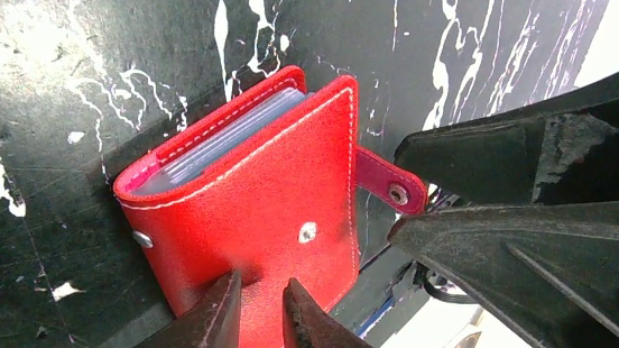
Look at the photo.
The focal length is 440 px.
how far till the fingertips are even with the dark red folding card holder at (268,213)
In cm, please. 0.9
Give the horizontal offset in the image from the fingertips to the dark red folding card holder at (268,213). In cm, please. 0.3 right
